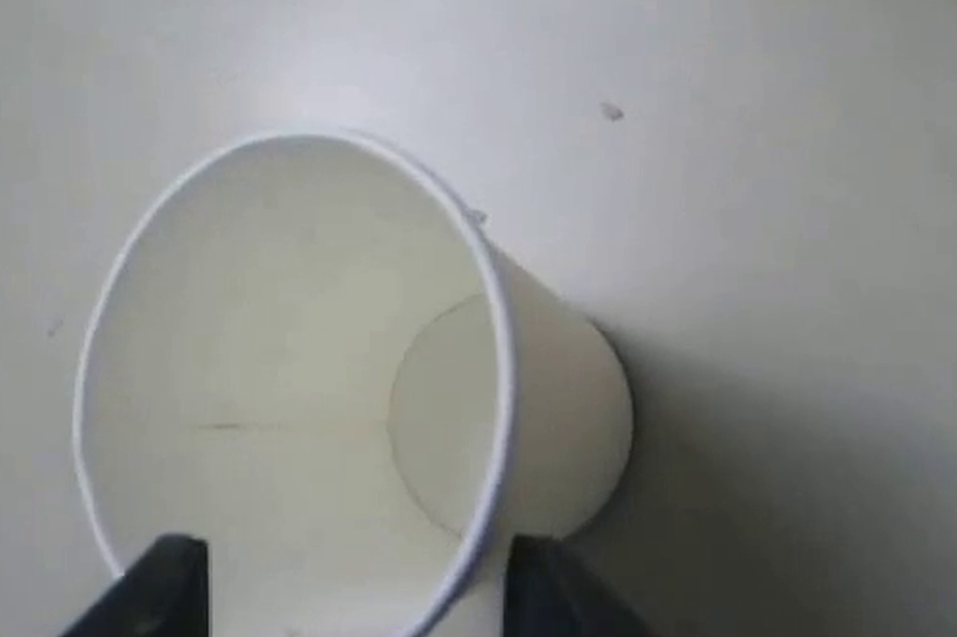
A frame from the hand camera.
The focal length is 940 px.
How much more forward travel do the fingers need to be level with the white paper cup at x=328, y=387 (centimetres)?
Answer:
8 cm ahead.
